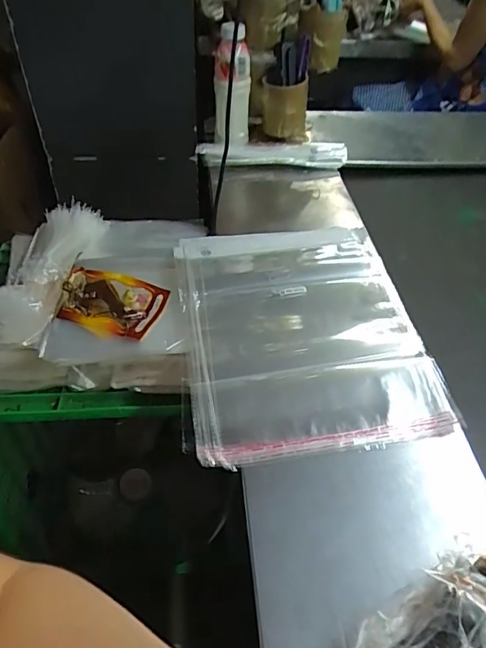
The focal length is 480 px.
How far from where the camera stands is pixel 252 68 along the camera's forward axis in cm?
85.1

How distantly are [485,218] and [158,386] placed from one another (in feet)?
2.04

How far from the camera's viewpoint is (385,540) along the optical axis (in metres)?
0.43

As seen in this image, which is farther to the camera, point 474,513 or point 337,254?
point 337,254

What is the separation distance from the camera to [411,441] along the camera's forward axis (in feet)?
1.62

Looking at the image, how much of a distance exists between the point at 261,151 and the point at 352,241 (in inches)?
11.42

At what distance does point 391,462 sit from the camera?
1.569 feet

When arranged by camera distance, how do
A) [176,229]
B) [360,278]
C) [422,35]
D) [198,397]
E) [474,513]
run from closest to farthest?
[474,513], [198,397], [360,278], [176,229], [422,35]

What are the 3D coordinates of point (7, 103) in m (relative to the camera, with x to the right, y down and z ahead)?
(-0.916, -0.857, 1.849)

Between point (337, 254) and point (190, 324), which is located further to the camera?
point (337, 254)

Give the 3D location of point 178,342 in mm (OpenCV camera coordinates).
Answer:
(-79, 23, 584)

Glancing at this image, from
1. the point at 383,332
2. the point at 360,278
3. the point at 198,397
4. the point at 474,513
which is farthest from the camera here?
the point at 360,278

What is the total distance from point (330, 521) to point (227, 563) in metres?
0.60

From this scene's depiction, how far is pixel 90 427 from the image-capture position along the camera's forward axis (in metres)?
1.01

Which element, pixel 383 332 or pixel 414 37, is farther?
pixel 414 37

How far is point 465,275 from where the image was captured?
72.1 cm

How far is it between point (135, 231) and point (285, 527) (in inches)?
21.62

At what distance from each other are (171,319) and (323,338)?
0.20 m

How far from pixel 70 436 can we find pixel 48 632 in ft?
2.65

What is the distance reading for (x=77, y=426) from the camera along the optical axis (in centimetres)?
101.4

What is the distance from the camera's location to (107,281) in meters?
0.66

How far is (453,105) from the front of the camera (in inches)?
51.14

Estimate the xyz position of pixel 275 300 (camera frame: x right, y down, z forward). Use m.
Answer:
(0.044, -0.031, 0.639)
